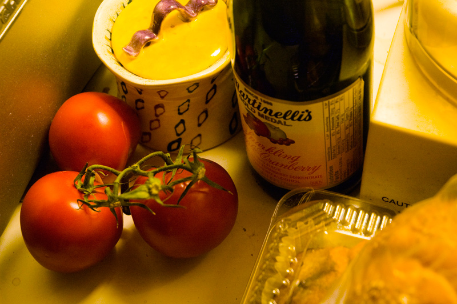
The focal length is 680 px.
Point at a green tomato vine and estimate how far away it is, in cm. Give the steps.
Location: (145, 189)
Opposite edges: (78, 190), (204, 170)
Size in the image = √((204 - 78)² + (190 - 170)²) = 128 px
Actual size ≈ 7.7 cm
Depth = focal length · actual size / size in the image = 680 · 7.7 / 128 = 40.9 cm
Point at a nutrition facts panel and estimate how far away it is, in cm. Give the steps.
Location: (344, 133)
Opposite edges: (338, 182), (356, 80)
Size in the image = √((356 - 338)² + (182 - 80)²) = 104 px
Actual size ≈ 6.6 cm
Depth = focal length · actual size / size in the image = 680 · 6.6 / 104 = 43.2 cm
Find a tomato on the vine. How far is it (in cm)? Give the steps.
Location: (192, 217)
Opposite edges: (143, 238), (235, 191)
Size in the image = √((235 - 143)² + (238 - 191)²) = 103 px
Actual size ≈ 6.7 cm
Depth = focal length · actual size / size in the image = 680 · 6.7 / 103 = 44.2 cm
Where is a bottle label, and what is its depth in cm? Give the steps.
Location: (303, 136)
Opposite edges: (243, 128), (363, 142)
Size in the image = √((363 - 243)² + (142 - 128)²) = 121 px
Actual size ≈ 7.8 cm
Depth = focal length · actual size / size in the image = 680 · 7.8 / 121 = 43.8 cm
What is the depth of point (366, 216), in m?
0.444
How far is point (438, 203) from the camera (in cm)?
32.4
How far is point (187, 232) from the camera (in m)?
0.434
